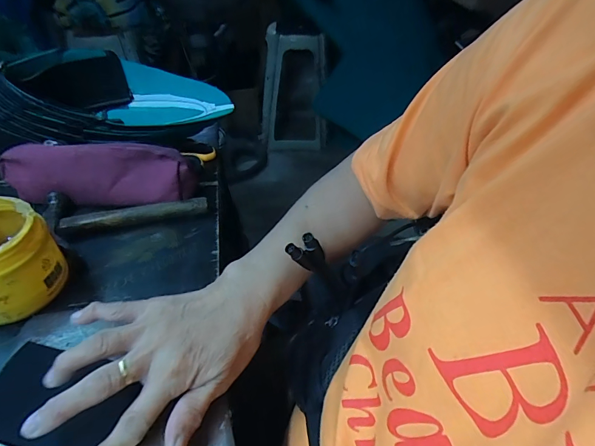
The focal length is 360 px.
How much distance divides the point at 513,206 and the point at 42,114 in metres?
0.499

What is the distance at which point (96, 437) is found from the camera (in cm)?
25.0

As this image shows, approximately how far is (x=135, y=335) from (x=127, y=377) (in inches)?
1.15

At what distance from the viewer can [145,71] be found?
0.569 meters

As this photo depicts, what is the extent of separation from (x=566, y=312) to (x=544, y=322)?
1.0 centimetres

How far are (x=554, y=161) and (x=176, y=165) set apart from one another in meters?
0.381

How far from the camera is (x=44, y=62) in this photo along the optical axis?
48.9 centimetres

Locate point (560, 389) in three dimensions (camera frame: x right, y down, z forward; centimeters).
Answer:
(10.5, 6.7, 14.9)

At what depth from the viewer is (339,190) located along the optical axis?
36.7 centimetres

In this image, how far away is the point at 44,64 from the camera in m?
0.490

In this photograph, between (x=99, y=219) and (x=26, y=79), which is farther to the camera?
(x=26, y=79)

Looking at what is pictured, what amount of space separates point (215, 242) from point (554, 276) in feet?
1.115

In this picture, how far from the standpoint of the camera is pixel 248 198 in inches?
64.02

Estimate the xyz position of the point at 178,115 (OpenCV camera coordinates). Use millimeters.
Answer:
(-194, -175, 587)

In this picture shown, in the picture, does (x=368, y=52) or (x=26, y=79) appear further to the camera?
(x=368, y=52)

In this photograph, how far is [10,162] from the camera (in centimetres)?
42.2

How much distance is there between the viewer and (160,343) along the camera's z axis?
264 mm

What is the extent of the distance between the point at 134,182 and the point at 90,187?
0.053 metres

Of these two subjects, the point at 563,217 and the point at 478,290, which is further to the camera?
the point at 478,290

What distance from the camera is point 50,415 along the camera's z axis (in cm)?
23.2

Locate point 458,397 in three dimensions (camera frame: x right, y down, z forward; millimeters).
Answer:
(81, 88, 186)

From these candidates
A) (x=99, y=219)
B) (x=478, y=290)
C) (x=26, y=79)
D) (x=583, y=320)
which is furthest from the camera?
(x=26, y=79)

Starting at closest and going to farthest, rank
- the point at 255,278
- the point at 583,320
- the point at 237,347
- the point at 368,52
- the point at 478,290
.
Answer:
the point at 583,320 < the point at 478,290 < the point at 237,347 < the point at 255,278 < the point at 368,52
